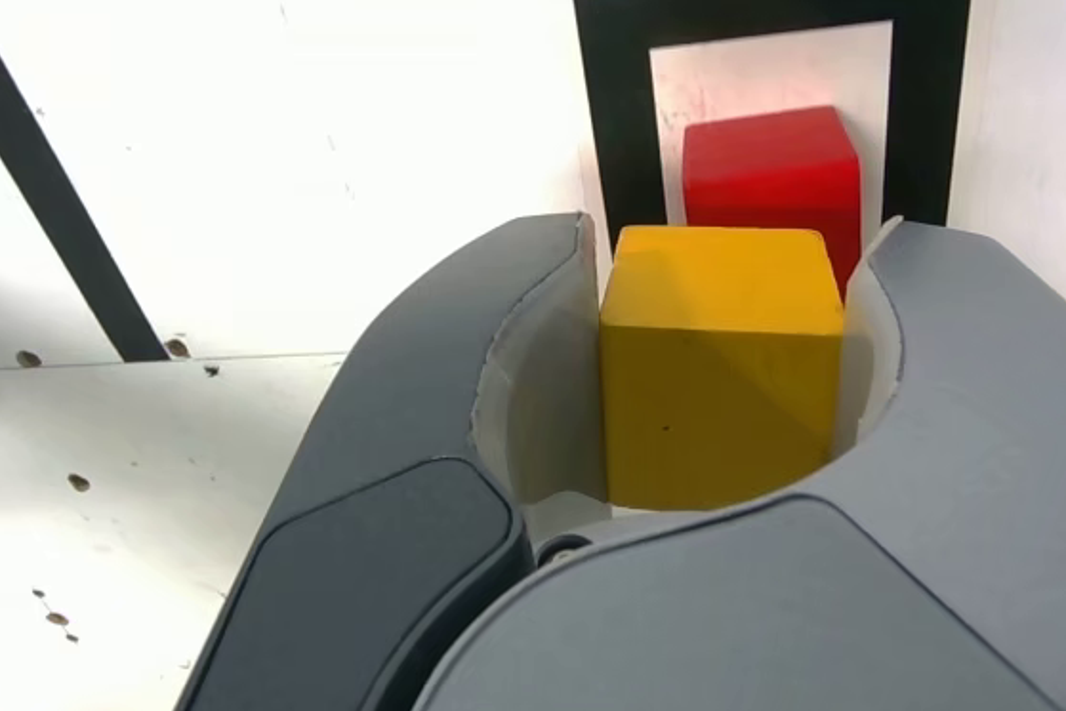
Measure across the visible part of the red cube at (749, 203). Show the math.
Actual span ≈ 3.9 cm
Endpoints: (685, 205), (859, 201)
Apparent span = √((859 − 685)² + (205 − 201)²) = 174 px
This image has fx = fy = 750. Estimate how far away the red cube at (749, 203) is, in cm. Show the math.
Distance from the camera = focal length × actual span ÷ apparent span = 750 × 3.9 ÷ 174 = 16.8 cm
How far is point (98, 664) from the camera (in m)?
0.398
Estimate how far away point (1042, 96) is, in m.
0.191
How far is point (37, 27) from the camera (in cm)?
21.0
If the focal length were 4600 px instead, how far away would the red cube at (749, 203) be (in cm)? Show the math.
Distance from the camera = focal length × actual span ÷ apparent span = 4600 × 3.9 ÷ 174 = 103.1 cm
